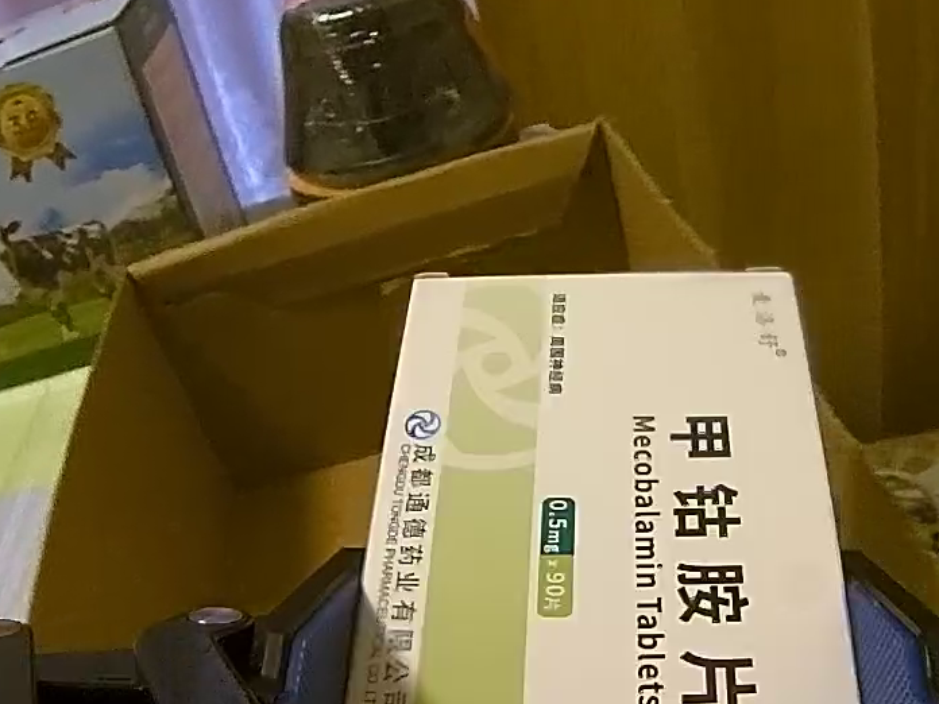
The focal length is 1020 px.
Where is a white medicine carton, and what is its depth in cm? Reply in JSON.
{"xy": [599, 633], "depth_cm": 12.2}
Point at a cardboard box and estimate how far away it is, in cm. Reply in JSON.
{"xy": [232, 420], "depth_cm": 43.2}
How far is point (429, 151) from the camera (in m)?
0.500
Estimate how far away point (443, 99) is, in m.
0.498
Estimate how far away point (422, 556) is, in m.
0.131
